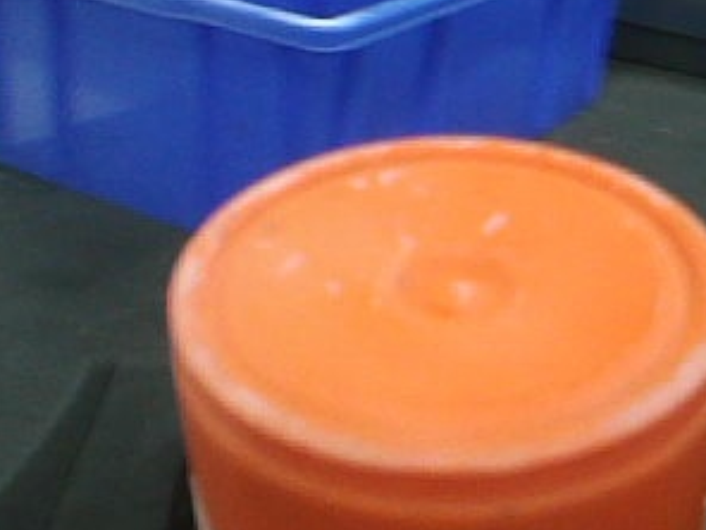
Query: Checking: how far is the point at (373, 356) from my camera right now in millimeters? No need to be exact.
Result: 87
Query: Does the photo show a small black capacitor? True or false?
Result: False.
Query: Find the blue bin and give the pixel.
Result: (299, 46)
Query: depth of the point at (213, 507)
In millimeters, please. No need to be exact.
Result: 91
